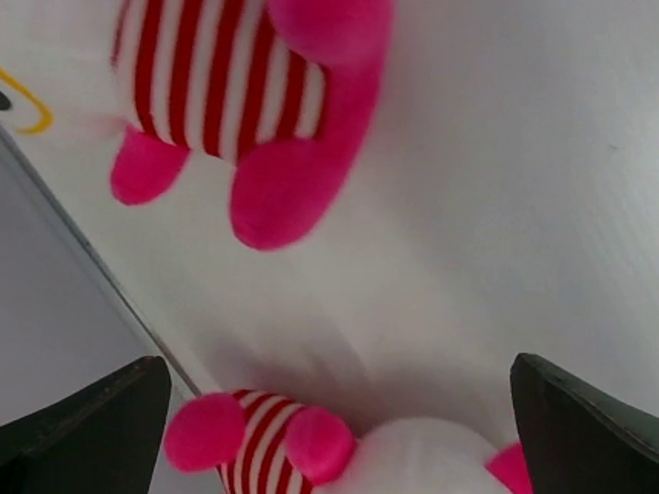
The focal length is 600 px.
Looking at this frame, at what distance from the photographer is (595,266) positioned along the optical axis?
0.793 feet

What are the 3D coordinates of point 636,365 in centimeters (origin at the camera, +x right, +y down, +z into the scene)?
(13.2, 5.1, 25.2)

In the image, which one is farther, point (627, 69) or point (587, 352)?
point (587, 352)

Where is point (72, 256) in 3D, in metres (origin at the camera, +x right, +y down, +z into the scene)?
(-0.166, 0.007, 0.388)

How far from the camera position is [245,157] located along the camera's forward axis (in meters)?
0.216

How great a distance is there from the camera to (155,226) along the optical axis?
0.324m

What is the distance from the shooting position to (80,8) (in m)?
0.194

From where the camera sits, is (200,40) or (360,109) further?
(360,109)

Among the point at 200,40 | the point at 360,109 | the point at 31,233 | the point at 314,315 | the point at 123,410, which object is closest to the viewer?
the point at 123,410

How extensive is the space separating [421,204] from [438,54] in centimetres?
6.2

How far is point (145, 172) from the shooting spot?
0.800 ft

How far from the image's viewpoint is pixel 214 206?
0.994 ft

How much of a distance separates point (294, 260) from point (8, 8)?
0.516 ft

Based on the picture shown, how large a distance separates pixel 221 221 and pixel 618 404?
9.09 inches

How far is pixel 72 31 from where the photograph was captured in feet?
0.646

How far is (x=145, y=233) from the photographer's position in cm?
32.9

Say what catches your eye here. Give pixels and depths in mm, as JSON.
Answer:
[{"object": "tabletop", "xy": [633, 154], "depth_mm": 219}]
